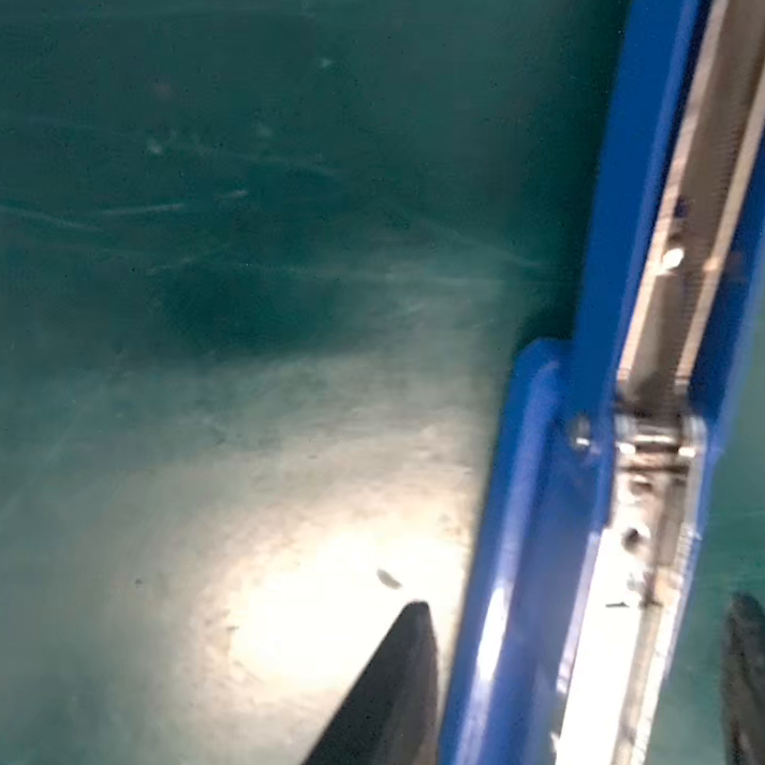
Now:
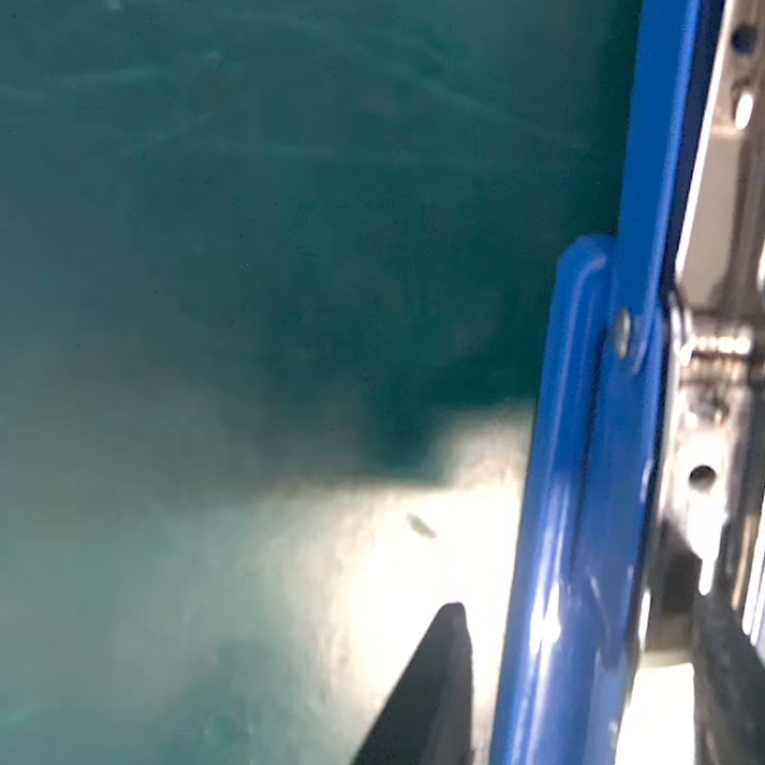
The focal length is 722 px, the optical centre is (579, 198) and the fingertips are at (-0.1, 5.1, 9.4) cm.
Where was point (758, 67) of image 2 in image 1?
[687, 227]
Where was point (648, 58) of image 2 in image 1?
[604, 224]
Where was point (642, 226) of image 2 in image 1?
[597, 350]
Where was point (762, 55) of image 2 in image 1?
[691, 219]
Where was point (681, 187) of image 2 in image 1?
[628, 321]
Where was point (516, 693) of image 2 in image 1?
[462, 711]
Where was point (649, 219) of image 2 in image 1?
[604, 347]
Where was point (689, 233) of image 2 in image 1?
[629, 353]
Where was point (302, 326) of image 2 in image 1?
[298, 415]
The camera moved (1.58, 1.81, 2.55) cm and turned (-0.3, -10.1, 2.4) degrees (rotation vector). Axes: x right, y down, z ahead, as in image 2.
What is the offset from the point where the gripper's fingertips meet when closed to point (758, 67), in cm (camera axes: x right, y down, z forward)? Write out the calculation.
Same point in image 1: (687, 227)
Lens distortion: small
Without the rotation = (687, 227) rotated by (0.3, 10.1, -2.4) degrees = (823, 217)
Parallax in y = 217 - 67 = 150 px
Pixels from centre = 217 - 198 = 19 px
Depth = (focal length * move down - pixels from centre * move ahead) / parallax = (722 * 1.81 - 19 * 2.55) / 150 = (1306.82 - 48.45) / 150 = 1258.37 / 150 = 8.4 cm
Right of the camera = (x - centre x) * depth / focal length = (758 - 579) * 8.4 / 722 = 2.1 cm
Down from the camera = (y - centre y) * depth / focal length = (67 - 198) * 8.4 / 722 = -1.5 cm
Offset = (right, down, depth) - fingertips = (2.1, -1.5, 8.4) - (-0.1, 5.1, 9.4) = (2.2, -6.6, -1.0) cm
Would the fingertips close on that exact spot? no
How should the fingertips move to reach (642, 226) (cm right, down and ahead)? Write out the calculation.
Same point in image 1: (597, 350)
Lens distortion: small, but non-square pixels can throw off triangulation
Depth by eye ~ 9.5 cm
Right of the camera = (x - centre x) * depth / focal length = (642 - 579) * 9.5 / 722 = 0.8 cm
Down from the camera = (y - centre y) * depth / focal length = (226 - 198) * 9.5 / 722 = 0.4 cm
Offset = (right, down, depth) - fingertips = (0.8, 0.4, 9.5) - (-0.1, 5.1, 9.4) = (0.9, -4.7, 0.1) cm
Would the fingertips close on that exact spot? no
